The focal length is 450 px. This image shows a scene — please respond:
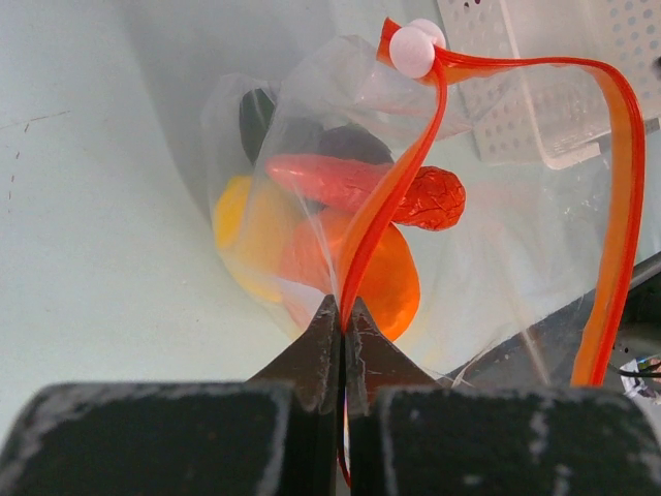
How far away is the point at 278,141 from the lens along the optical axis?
33.8 cm

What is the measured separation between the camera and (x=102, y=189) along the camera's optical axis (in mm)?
316

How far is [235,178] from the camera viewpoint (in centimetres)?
34.4

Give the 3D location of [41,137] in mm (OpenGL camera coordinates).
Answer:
(-192, 73, -303)

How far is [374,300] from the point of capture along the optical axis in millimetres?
229

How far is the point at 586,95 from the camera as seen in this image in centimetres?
42.6

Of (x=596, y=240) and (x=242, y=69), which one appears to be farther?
(x=596, y=240)

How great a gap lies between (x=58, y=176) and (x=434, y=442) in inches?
13.44

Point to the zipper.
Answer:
[395,195]

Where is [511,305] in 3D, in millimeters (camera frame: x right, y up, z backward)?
(183, -58, -440)

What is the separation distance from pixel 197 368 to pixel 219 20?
0.264 m

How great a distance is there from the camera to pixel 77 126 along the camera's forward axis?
0.309 metres

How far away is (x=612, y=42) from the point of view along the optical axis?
44.6 cm

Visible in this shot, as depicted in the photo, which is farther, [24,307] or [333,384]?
[24,307]

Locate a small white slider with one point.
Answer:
(412, 50)

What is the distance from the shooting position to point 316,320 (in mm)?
117

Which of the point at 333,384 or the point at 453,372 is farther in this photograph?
the point at 453,372

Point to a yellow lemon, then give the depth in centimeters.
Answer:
(245,233), 29.7 centimeters

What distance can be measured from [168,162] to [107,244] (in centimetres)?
7.2

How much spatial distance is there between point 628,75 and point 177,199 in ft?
1.505
